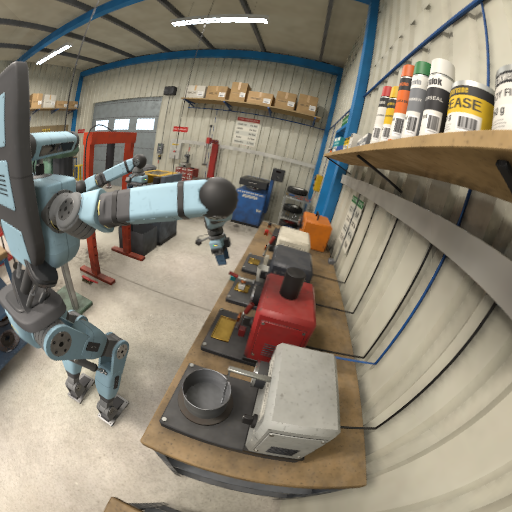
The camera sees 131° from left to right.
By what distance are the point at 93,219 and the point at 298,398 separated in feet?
1.973

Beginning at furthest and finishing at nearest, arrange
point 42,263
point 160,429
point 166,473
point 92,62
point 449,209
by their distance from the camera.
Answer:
point 92,62, point 166,473, point 42,263, point 449,209, point 160,429

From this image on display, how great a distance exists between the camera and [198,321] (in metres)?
1.959

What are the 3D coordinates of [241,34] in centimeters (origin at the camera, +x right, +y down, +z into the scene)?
(-27.6, -421.9, 276.5)

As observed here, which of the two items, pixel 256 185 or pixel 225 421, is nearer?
pixel 225 421

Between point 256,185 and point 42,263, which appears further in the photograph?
point 256,185

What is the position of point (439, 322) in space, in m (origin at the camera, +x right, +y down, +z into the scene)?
(0.466, 0.169, 0.416)

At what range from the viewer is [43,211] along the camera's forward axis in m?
0.439

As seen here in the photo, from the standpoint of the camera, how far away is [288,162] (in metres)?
4.428

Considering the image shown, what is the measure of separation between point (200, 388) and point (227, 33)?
516.5cm

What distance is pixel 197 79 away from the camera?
391.2 cm

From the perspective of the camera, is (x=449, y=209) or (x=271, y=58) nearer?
(x=449, y=209)

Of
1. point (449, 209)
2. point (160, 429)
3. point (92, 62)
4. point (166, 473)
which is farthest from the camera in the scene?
point (92, 62)

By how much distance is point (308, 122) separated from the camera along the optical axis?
13.068ft

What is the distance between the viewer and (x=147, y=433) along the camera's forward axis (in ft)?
1.298

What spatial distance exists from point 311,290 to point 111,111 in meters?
7.218

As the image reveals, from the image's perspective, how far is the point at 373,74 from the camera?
1.293 metres

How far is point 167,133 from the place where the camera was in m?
4.564

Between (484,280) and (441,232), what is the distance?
0.212 meters

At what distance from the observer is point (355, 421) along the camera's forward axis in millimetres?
525

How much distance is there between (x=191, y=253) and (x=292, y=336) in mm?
2664

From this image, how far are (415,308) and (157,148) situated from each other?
5.784 m

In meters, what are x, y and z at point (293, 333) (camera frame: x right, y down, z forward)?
(0.103, 0.212, 0.582)
